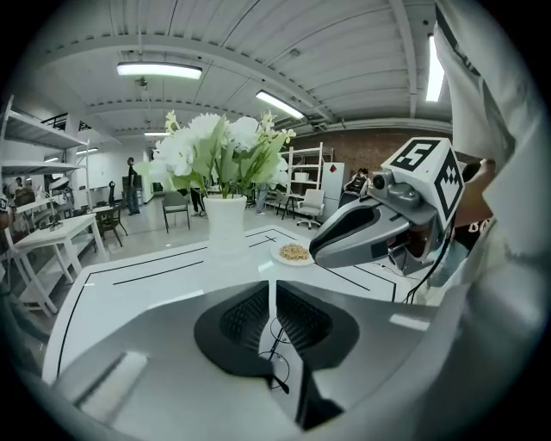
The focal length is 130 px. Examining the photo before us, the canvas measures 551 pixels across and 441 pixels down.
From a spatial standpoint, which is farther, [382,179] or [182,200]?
[182,200]

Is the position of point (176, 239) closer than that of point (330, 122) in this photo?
Yes

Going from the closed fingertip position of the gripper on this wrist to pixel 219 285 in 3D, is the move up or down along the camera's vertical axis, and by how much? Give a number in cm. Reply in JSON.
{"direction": "down", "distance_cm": 4.3}

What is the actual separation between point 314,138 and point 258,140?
4.41 m

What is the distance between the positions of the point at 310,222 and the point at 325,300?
319.0 cm

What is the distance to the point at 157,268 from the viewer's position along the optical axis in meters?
0.27

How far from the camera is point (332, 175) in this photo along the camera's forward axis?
2812mm

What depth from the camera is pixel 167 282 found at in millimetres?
241

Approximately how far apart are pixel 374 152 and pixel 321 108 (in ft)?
5.43

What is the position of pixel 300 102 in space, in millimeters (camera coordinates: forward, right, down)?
(2418, 689, -2709)

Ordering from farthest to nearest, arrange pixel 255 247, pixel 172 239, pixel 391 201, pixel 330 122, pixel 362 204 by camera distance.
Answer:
pixel 330 122 > pixel 172 239 > pixel 255 247 > pixel 362 204 > pixel 391 201

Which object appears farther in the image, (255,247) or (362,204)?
(255,247)

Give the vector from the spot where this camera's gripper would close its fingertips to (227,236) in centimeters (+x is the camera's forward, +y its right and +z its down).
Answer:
(5.3, -6.4, -2.9)

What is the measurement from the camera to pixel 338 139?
3053mm

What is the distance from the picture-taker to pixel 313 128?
3282 mm

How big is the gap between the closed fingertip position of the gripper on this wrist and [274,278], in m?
0.21

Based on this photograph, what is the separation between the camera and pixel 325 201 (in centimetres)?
300.6

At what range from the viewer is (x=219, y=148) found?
0.13m

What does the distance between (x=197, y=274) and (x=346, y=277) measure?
1.265 ft

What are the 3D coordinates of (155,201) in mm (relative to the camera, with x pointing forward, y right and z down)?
(4435, -4945, -705)

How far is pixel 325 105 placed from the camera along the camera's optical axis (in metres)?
2.37

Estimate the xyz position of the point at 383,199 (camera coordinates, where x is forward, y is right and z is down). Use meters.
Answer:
(0.127, 0.137, -0.022)

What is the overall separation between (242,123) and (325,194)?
3198 mm

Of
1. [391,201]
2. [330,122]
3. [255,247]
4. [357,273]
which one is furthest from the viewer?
[330,122]

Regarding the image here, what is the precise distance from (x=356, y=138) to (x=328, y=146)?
83.7 centimetres

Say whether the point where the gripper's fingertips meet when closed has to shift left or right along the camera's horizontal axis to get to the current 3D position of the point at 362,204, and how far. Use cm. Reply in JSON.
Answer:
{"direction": "right", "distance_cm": 11.4}

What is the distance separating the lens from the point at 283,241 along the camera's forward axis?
0.47 meters
